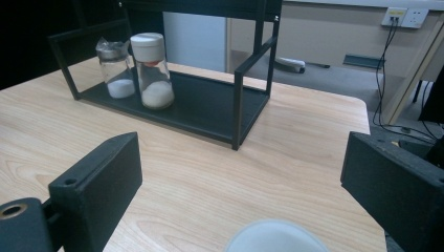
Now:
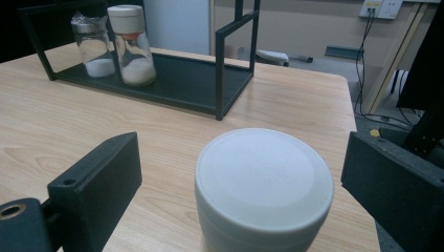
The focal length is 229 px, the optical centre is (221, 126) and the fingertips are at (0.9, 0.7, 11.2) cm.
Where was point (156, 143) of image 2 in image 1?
[174, 174]
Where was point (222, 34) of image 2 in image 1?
[241, 73]
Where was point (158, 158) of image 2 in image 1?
[176, 191]
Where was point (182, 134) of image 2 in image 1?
[199, 165]
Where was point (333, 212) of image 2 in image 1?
out of view
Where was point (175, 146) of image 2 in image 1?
[192, 178]
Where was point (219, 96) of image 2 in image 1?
[236, 125]
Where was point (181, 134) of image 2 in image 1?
[198, 165]
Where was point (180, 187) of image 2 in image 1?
[197, 225]
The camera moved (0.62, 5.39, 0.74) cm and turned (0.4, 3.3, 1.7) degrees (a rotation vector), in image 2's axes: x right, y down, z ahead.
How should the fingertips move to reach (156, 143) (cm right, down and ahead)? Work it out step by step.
In image 1: (174, 174)
Lens distortion: small
With the camera's turn undone = (174, 174) rotated by (-0.4, -3.3, -1.7) degrees = (161, 178)
Disparity in y = 178 − 143 = 35 px
Pixels from centre = 178 − 126 = 52 px
Depth = (focal length × move down − pixels from centre × move ahead) ÷ disparity = (229 × 5.39 − 52 × 0.74) ÷ 35 = (1234.31 − 38.48) ÷ 35 = 1195.83 ÷ 35 = 34.2 cm
Right of the camera = (x − centre x) × depth ÷ focal length = (156 − 221) × 34.2 ÷ 229 = -9.7 cm
Down from the camera = (y − centre y) × depth ÷ focal length = (143 − 126) × 34.2 ÷ 229 = 2.5 cm
Offset = (right, down, depth) − fingertips = (-9.7, 2.5, 34.2) − (0.9, 0.7, 11.2) = (-10.6, 1.8, 23.0) cm
Between the fingers? no
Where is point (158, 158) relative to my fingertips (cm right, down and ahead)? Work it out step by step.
In image 1: (176, 191)
Lens distortion: small
With the camera's turn undone = (176, 191) rotated by (-0.4, -3.3, -1.7) degrees = (164, 195)
Disparity in y = 195 − 158 = 37 px
Pixels from centre = 195 − 126 = 69 px
Depth = (focal length × move down − pixels from centre × move ahead) ÷ disparity = (229 × 5.39 − 69 × 0.74) ÷ 37 = (1234.31 − 51.06) ÷ 37 = 1183.25 ÷ 37 = 32.0 cm
Right of the camera = (x − centre x) × depth ÷ focal length = (158 − 221) × 32.0 ÷ 229 = -8.8 cm
Down from the camera = (y − centre y) × depth ÷ focal length = (158 − 126) × 32.0 ÷ 229 = 4.5 cm
Offset = (right, down, depth) − fingertips = (-8.8, 4.5, 32.0) − (0.9, 0.7, 11.2) = (-9.7, 3.8, 20.8) cm
Between the fingers? no
